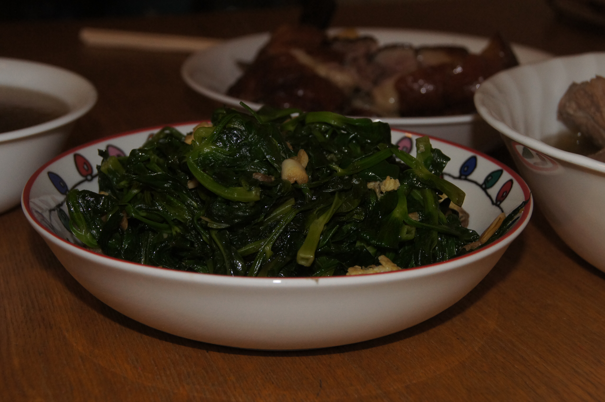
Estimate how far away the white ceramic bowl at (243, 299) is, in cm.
44.4
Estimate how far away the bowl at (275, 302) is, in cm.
44.4
